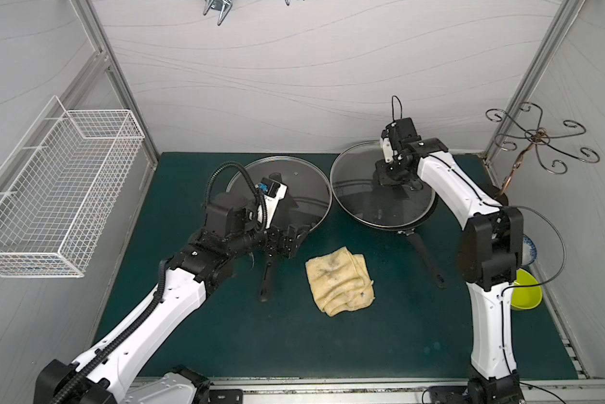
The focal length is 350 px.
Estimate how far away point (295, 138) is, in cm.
121.2
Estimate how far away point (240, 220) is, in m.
0.606
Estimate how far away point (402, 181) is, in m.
0.914
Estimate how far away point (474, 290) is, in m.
0.624
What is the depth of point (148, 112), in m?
1.115
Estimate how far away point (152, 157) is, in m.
1.234
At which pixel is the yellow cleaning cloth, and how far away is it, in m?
(340, 281), 0.922 m
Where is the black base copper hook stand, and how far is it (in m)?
(532, 134), 0.845 m
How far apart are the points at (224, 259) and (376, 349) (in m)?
0.474
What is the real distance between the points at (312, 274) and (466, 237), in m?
0.456
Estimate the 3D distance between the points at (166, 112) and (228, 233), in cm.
68.6
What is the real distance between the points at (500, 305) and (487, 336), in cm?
6.5
